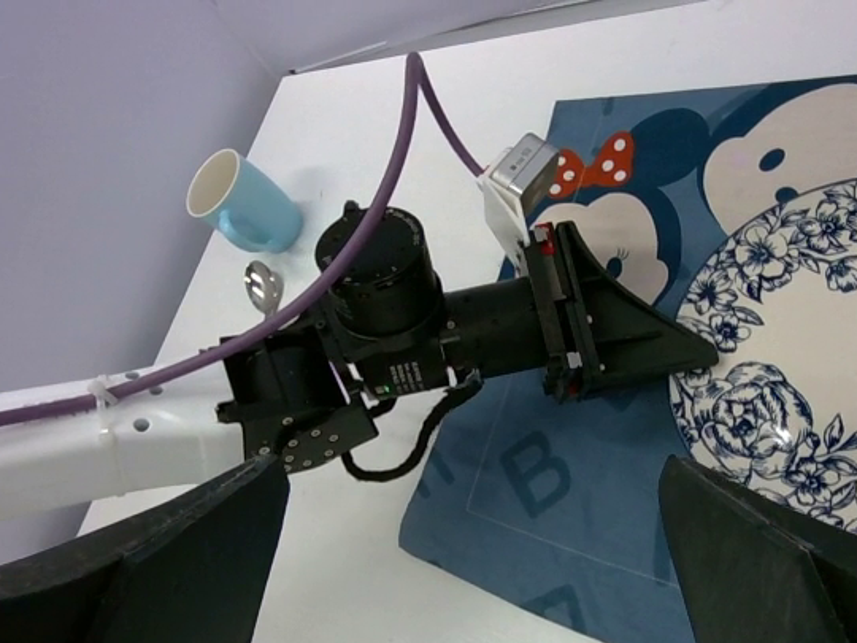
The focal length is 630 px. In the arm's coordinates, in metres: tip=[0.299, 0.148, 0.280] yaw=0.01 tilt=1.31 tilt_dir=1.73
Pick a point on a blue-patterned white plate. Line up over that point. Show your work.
Blue-patterned white plate: pixel (840, 305)
Going straight down, the gripper lands at: (716, 578)
Error right in the picture: about 0.097 m
Error up in the picture: about 0.150 m
Picture right, in the arm's axes = (cos(yaw), sin(yaw)) = (cos(0.01), sin(0.01)) = (1.000, 0.010)
Picture up, in the arm's axes = (-sin(yaw), cos(yaw)) = (-0.010, 1.000)
Move = error right * picture right + error up * picture up = 0.097 * (1.000, 0.010) + 0.150 * (-0.010, 1.000) = (0.096, 0.151) m
Target = tip + move = (0.299, 0.148) + (0.096, 0.151) = (0.395, 0.299) m
Distance to move = sqrt(0.096^2 + 0.151^2) = 0.179 m
Lined up before the move (within 0.02 m)? 0.179 >= 0.02, so no
